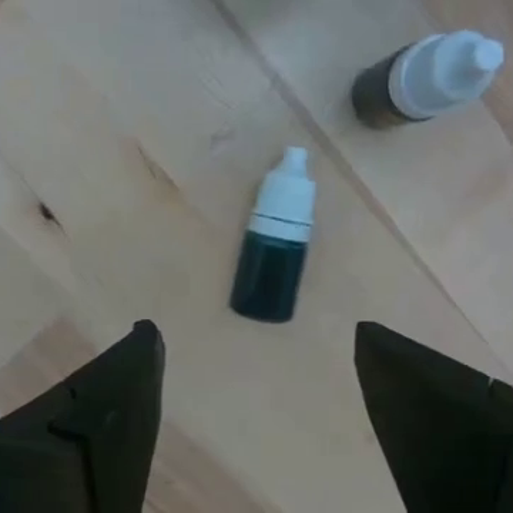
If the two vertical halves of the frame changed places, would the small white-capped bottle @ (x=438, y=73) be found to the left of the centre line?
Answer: yes
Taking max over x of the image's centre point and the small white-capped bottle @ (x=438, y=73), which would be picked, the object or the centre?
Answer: the object
